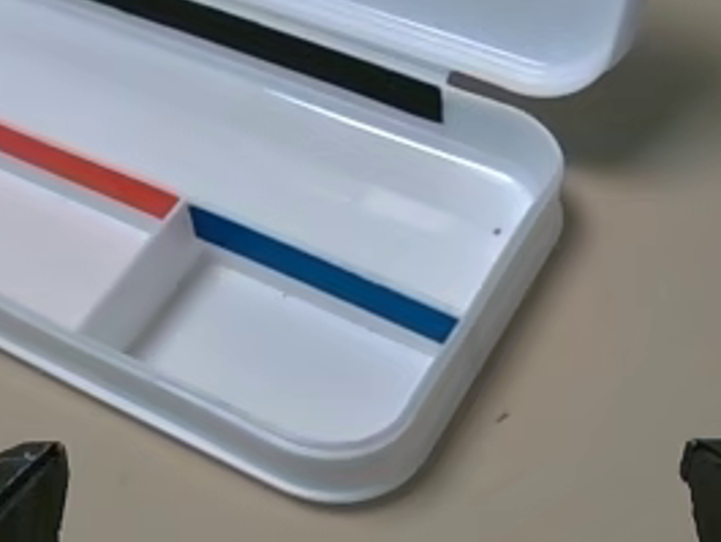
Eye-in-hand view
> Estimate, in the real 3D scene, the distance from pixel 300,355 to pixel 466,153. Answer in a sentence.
Measured in 3D, the distance from pixel 300,355 to pixel 466,153 is 5.8 centimeters.
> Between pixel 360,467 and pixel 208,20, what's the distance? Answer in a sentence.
The vector from pixel 360,467 to pixel 208,20 has a length of 12.1 centimeters.
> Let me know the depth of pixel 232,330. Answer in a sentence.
The distance from the camera to pixel 232,330 is 19.9 centimeters.
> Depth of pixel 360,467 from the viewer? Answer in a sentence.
Pixel 360,467 appears at a camera distance of 17.5 centimeters.
